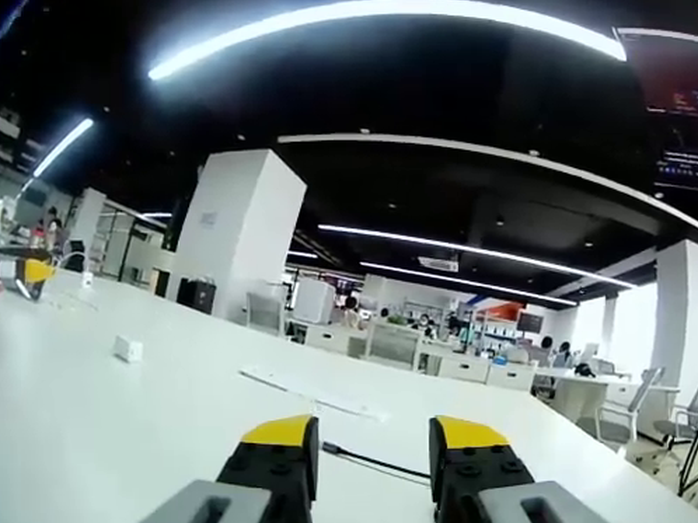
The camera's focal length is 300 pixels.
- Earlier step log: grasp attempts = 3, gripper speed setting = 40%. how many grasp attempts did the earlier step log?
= It logged 3 grasp attempts.
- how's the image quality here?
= It's a bit soft with wide-angle distortion, and the windows on the right are blown out.
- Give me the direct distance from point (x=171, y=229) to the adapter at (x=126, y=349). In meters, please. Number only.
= 3.9
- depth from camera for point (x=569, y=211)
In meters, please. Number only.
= 3.0
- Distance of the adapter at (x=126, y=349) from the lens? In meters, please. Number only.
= 0.4
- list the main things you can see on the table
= A small white block, a long thin white strip, a dark cable and a black and yellow device at the left edge.
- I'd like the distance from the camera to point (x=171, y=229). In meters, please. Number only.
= 3.6
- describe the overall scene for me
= It's an open office seen from over a white tabletop, with a black ceiling, long strip lights and a big white pillar. A few people are around the desks in the back. Two black gripper fingers with yellow tips stick into the bottom of the view, and a thin dark cable lies on the table near them.
